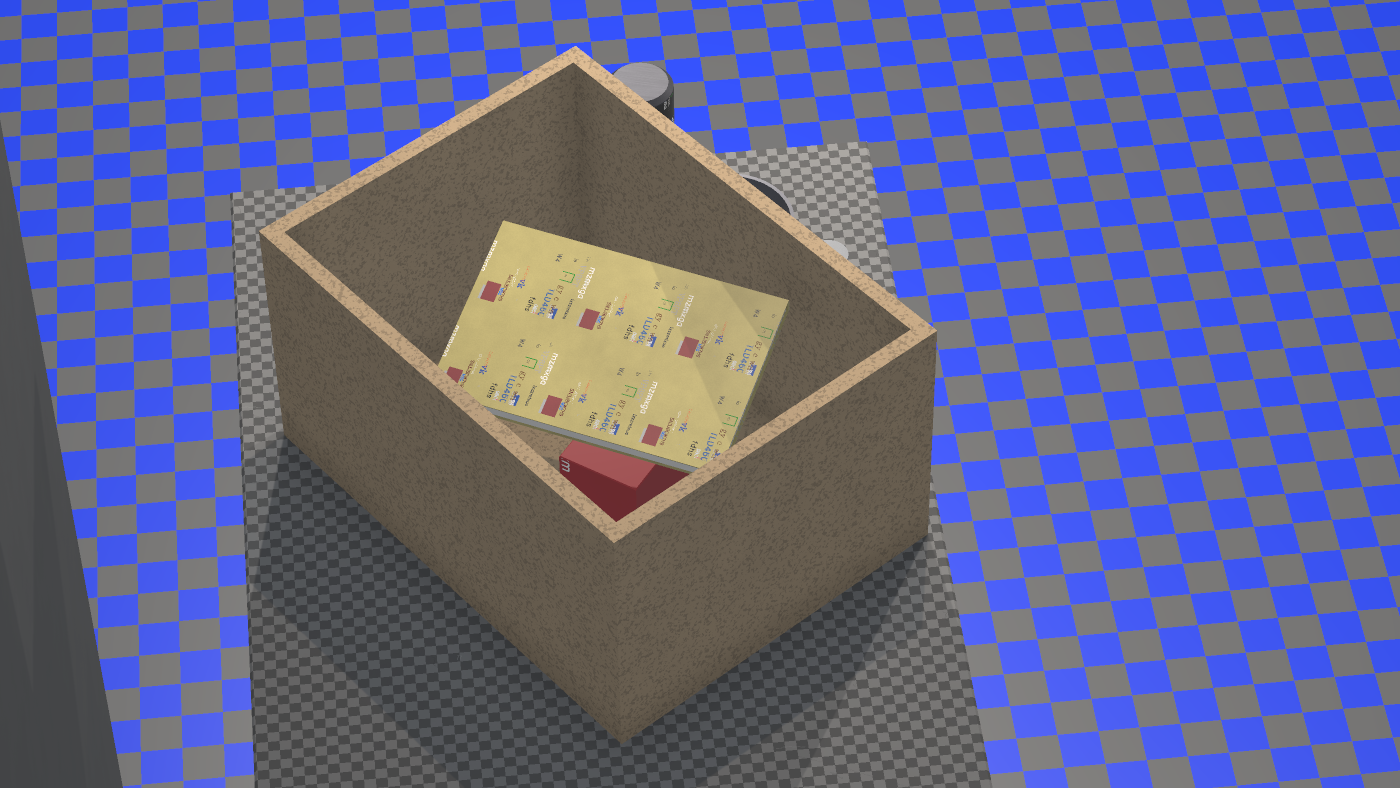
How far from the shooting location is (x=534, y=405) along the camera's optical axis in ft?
9.765

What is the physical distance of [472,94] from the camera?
4703mm

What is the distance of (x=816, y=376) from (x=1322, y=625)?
48.63 inches

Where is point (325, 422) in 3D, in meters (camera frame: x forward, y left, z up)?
(3.089, 0.280, -0.021)

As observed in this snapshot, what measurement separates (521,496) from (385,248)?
1.000 feet

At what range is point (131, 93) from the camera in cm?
471.0

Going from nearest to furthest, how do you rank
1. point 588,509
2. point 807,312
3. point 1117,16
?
1. point 588,509
2. point 807,312
3. point 1117,16

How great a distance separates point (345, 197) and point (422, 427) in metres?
0.195

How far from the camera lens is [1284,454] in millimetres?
4316

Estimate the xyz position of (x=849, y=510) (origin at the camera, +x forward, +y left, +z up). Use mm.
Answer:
(2990, -108, -84)

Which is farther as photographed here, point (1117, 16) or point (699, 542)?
point (1117, 16)

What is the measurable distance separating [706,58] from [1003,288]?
0.492 meters

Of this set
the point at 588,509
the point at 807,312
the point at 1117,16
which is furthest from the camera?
the point at 1117,16

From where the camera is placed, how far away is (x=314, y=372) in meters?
3.057

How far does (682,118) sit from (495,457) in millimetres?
1832

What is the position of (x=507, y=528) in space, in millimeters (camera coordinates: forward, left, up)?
(2924, 136, -95)

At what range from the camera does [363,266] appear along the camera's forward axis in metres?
3.091

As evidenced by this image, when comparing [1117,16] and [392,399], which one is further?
[1117,16]

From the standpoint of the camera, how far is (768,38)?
4.762 m

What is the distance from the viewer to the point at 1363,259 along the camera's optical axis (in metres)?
4.509

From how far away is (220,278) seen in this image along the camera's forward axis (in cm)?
450.7

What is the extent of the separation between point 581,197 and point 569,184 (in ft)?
0.067
